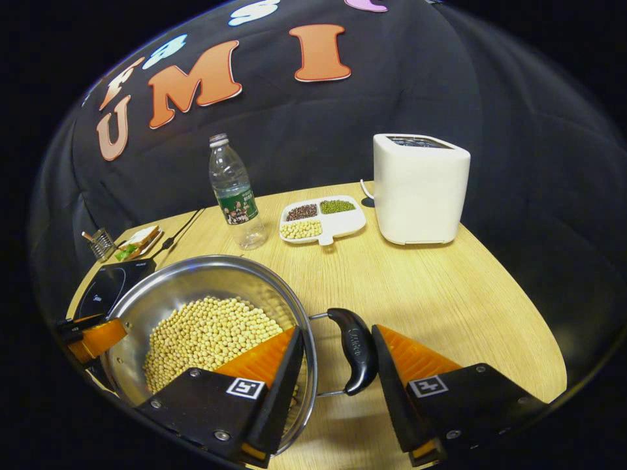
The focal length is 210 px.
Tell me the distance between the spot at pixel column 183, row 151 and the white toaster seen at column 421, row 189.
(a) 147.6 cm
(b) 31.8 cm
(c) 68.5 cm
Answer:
c
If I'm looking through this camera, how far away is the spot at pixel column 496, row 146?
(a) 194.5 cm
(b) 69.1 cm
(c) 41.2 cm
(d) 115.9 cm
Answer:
c
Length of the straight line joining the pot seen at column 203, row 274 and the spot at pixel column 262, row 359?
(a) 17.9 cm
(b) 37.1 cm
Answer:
a
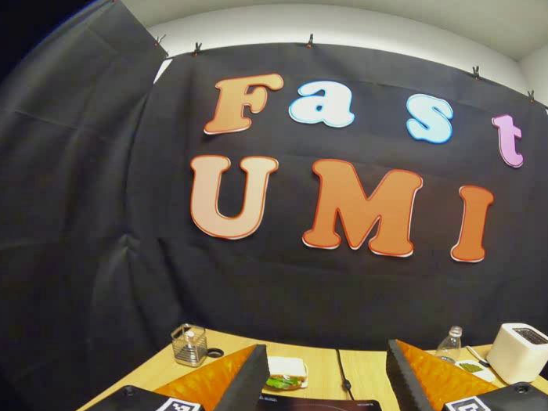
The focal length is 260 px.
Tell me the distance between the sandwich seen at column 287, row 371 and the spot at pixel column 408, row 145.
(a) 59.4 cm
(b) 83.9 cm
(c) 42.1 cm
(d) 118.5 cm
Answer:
b
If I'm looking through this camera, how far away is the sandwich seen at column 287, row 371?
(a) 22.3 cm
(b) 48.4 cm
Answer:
b
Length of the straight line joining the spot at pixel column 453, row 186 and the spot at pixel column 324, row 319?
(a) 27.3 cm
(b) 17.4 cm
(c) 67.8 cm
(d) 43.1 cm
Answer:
c
